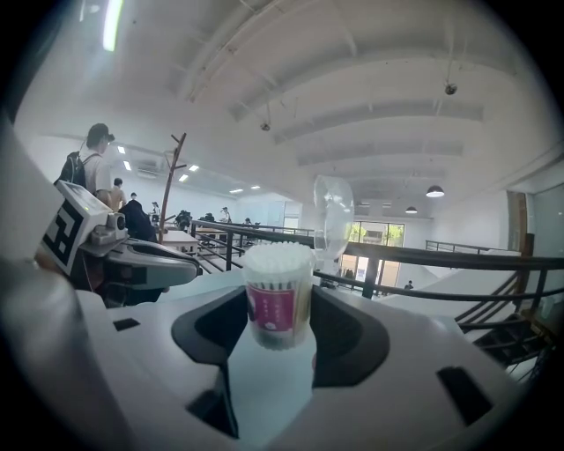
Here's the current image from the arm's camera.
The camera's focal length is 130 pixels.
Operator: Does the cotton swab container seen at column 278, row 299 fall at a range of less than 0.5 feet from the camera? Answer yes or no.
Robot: yes
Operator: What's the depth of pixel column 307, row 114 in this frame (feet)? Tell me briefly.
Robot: 9 feet or so.
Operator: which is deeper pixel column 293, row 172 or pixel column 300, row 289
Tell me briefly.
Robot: My answer is pixel column 293, row 172.
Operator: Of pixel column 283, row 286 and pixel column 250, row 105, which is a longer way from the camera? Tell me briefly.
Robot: pixel column 250, row 105
